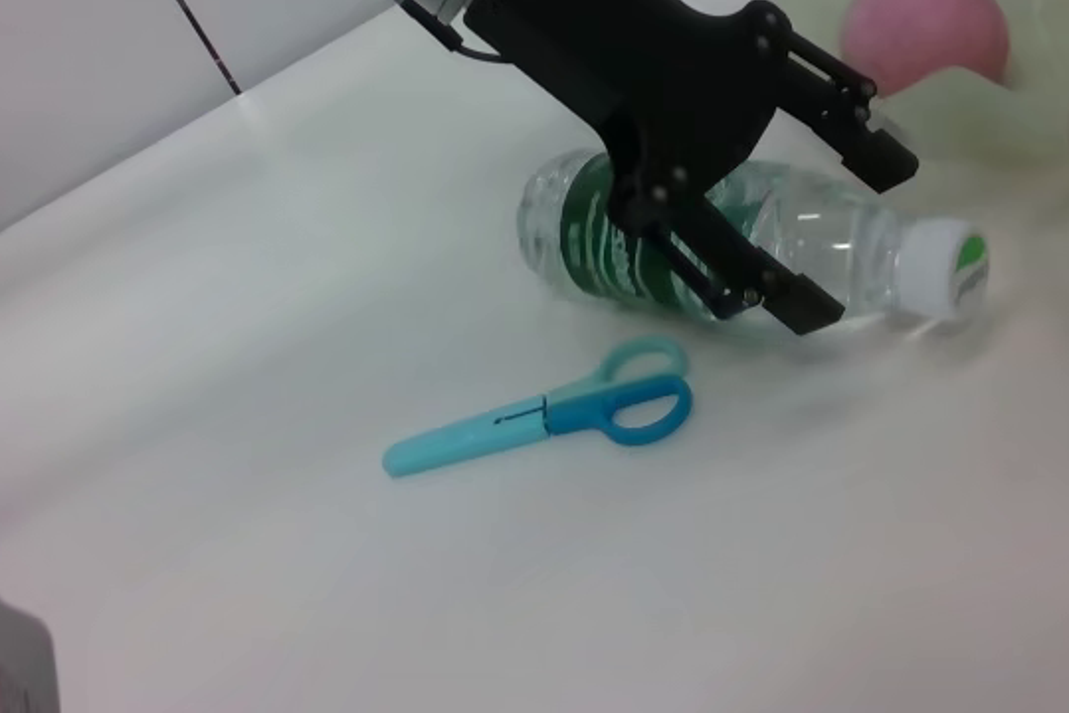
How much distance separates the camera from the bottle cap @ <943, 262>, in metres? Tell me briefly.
The bottle cap @ <943, 262> sits 0.387 metres from the camera.
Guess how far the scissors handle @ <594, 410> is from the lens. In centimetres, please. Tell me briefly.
The camera is separated from the scissors handle @ <594, 410> by 43.6 centimetres.
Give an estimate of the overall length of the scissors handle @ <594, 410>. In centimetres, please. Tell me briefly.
Physically, the scissors handle @ <594, 410> is about 5.3 centimetres in length.
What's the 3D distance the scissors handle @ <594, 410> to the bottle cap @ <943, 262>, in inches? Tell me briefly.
Going straight from the scissors handle @ <594, 410> to the bottle cap @ <943, 262> covers 5.2 inches.
